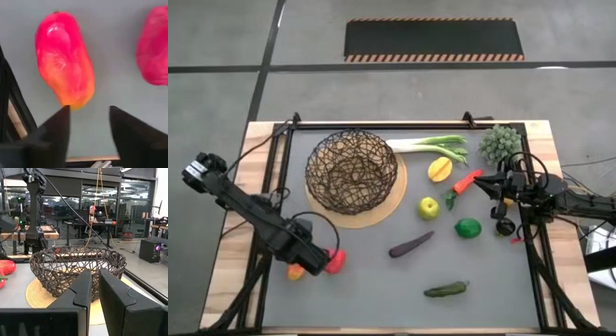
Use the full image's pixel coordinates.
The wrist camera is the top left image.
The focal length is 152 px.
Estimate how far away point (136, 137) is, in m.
0.068
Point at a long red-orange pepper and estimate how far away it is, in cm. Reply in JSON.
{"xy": [64, 61], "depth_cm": 14.4}
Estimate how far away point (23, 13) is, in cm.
17.7
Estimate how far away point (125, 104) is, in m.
0.219
